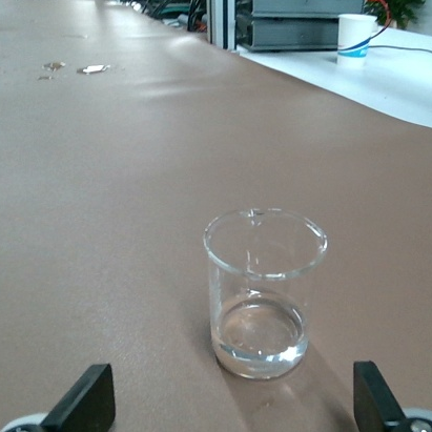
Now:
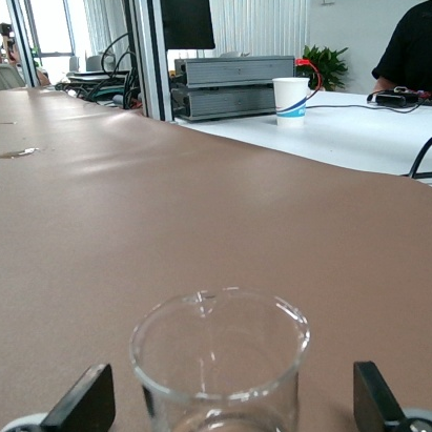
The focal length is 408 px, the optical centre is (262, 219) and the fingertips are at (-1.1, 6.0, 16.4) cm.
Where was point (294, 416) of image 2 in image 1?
[308, 306]
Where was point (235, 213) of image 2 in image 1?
[284, 150]
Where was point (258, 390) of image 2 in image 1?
[285, 274]
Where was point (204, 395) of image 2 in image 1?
[250, 271]
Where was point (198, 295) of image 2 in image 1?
[251, 211]
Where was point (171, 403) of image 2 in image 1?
[227, 274]
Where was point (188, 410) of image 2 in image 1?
[233, 292]
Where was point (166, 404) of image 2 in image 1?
[222, 280]
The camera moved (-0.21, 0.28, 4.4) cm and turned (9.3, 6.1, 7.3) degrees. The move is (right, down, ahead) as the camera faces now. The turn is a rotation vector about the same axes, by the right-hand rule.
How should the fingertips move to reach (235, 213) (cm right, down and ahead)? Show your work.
In image 1: (284, 150)
Lens distortion: small
With the camera's turn undone = (284, 150) rotated by (-9.3, -6.1, -7.3) degrees = (236, 217)
Shift in y = 217 - 213 = 4 px, too small to triangulate
Estimated depth ≈ 34.2 cm
Right of the camera = (x - centre x) · depth / focal length = (235 - 262) · 34.2 / 408 = -2.3 cm
Down from the camera = (y - centre y) · depth / focal length = (213 - 219) · 34.2 / 408 = -0.5 cm
From the fingertips = (right, down, depth) - fingertips = (-2.3, -0.5, 34.2) - (-1.1, 6.0, 16.4) = (-1.2, -6.5, 17.8) cm
Would closing now pinch that exact spot? no
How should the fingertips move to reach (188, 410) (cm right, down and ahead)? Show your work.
In image 1: (233, 292)
Lens distortion: small
With the camera's turn undone = (233, 292) rotated by (-9.3, -6.1, -7.3) degrees = (201, 371)
Shift in y = 371 - 410 = -39 px
Pixels from centre = 371 - 219 = 152 px
Depth = (focal length · move down - pixels from centre · move ahead) / shift = (408 · 0.28 - 152 · 4.4) / (-39) = (114.24 - 668.8) / (-39) = -554.56 / (-39) = 14.2 cm
Right of the camera = (x - centre x) · depth / focal length = (188 - 262) · 14.2 / 408 = -2.6 cm
Down from the camera = (y - centre y) · depth / focal length = (410 - 219) · 14.2 / 408 = 6.6 cm
From the fingertips = (right, down, depth) - fingertips = (-2.6, 6.6, 14.2) - (-1.1, 6.0, 16.4) = (-1.5, 0.6, -2.2) cm
Would closing now pinch that exact spot? yes
